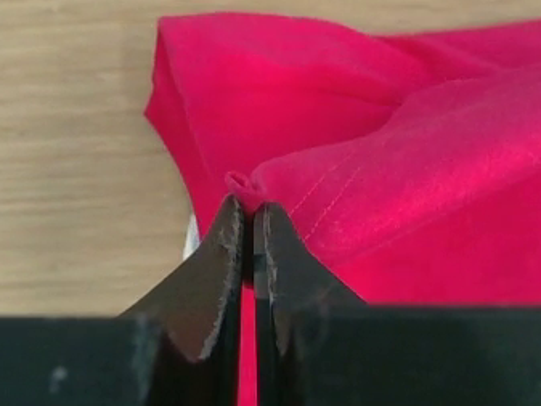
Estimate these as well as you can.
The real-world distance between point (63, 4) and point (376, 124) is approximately 189 millimetres.
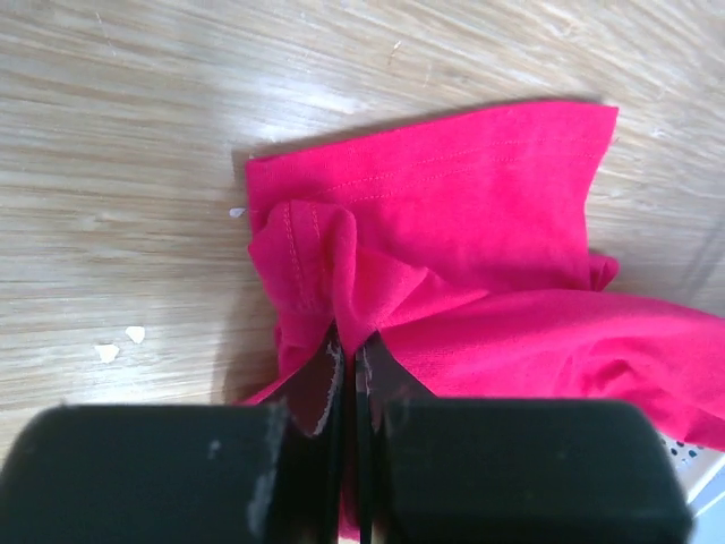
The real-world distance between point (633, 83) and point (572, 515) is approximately 235 millimetres.
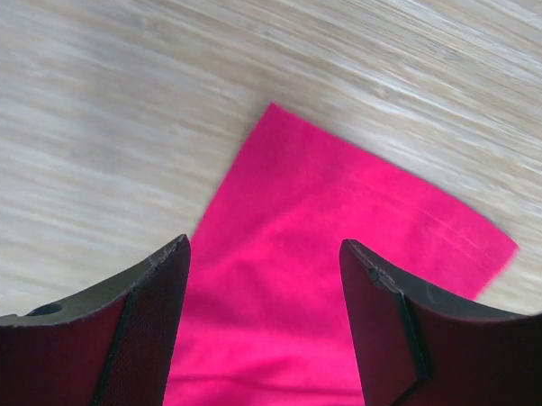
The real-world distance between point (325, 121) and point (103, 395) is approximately 147 millimetres.
